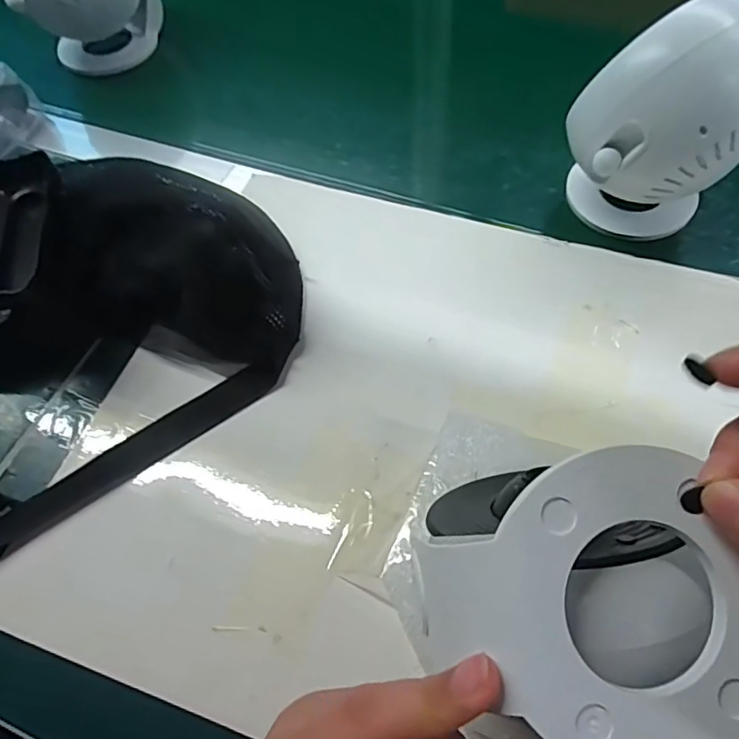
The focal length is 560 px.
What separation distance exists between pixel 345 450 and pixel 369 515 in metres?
0.044

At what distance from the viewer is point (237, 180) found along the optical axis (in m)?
0.457

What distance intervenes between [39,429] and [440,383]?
0.249m

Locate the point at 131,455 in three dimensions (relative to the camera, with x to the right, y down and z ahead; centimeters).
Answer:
(-14.1, 5.4, 33.9)

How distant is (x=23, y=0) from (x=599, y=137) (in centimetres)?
46.8

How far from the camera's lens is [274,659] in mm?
274

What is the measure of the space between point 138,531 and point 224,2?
2.207ft

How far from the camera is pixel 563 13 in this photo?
71.2 cm

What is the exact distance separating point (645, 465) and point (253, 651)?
215mm

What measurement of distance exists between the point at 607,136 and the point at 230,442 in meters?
0.293

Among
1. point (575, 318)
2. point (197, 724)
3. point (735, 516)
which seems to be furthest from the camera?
point (575, 318)

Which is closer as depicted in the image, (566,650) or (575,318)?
(566,650)

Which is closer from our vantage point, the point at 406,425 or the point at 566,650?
the point at 566,650

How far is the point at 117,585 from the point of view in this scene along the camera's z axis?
30.2 cm

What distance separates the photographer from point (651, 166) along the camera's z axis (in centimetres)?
33.3

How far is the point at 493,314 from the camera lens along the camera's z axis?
1.228 ft

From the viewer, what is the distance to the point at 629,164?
0.339 metres

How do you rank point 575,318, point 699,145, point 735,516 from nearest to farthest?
point 735,516, point 699,145, point 575,318

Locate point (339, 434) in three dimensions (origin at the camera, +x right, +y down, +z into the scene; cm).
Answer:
(-1.7, 4.1, 33.8)

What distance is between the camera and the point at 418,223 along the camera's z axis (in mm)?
424

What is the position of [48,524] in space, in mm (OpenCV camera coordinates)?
(-181, 90, 322)

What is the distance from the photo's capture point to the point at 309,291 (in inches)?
15.31

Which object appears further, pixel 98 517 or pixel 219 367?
pixel 219 367
